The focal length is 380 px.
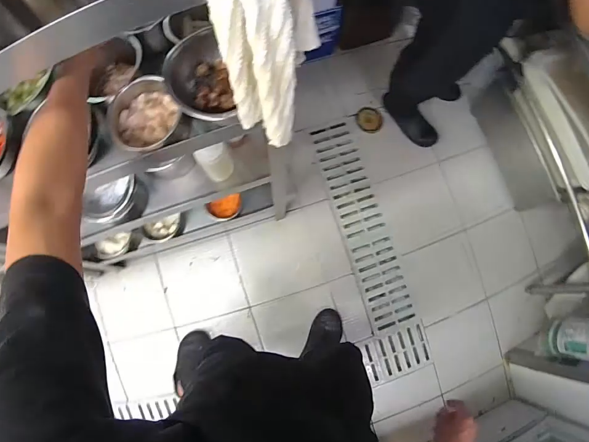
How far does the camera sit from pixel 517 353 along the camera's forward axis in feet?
4.229

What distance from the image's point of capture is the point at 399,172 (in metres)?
1.492

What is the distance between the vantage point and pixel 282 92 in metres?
0.432

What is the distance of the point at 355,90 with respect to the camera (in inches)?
61.99

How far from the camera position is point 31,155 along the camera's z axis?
0.301 metres

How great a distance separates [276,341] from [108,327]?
0.670 m

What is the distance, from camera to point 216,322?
1.401m

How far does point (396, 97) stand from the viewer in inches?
55.59

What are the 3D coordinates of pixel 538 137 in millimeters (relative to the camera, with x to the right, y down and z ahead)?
(868, -272, 1123)

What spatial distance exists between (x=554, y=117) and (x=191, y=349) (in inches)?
58.50

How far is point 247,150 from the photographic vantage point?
0.934m

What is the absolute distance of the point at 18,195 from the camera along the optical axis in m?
0.277

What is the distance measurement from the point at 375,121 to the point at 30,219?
1455 mm

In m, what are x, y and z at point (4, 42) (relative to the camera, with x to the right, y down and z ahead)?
(-0.280, -0.167, 0.257)

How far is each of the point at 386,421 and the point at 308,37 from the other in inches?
56.60

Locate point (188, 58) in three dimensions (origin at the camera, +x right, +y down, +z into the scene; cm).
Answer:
(-16.7, -25.6, 54.7)
